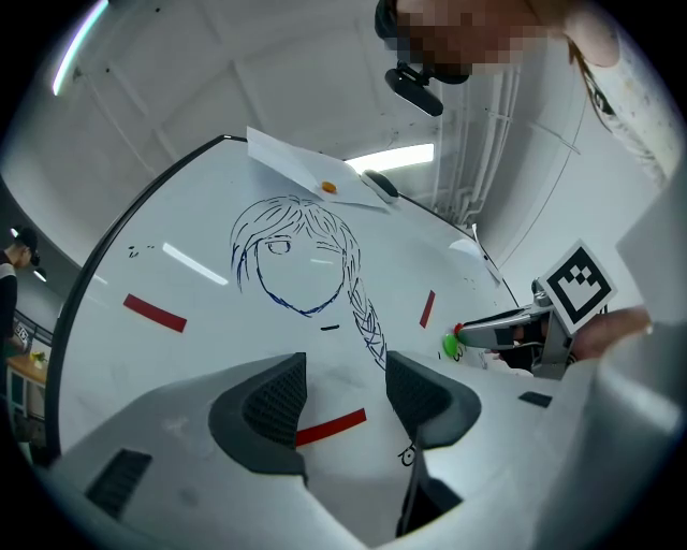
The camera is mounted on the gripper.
Prompt: How far away does the green magnet at (451, 346) sit from the point where this was shot (m)? Leave out the unit.
Response: 0.179

Prompt: how far away is point (216, 307) from point (199, 331)
Report lengths in m. Leave out the unit.
Response: 0.022

Prompt: hey which is further back, point (368, 160) or point (288, 378)
Response: point (368, 160)

